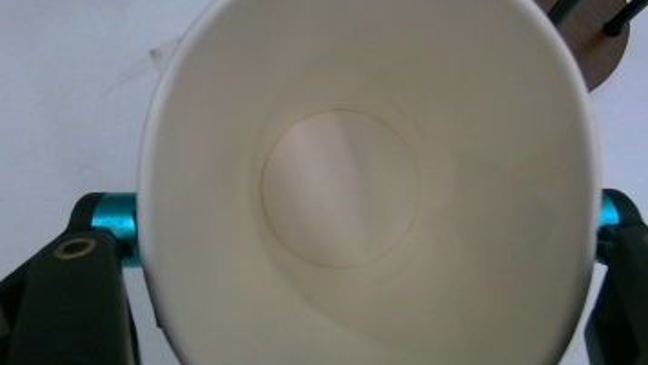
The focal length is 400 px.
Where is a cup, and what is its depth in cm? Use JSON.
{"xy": [362, 195], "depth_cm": 11.1}
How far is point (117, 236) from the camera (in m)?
0.074
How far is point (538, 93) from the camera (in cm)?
7.7
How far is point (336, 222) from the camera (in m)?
0.111
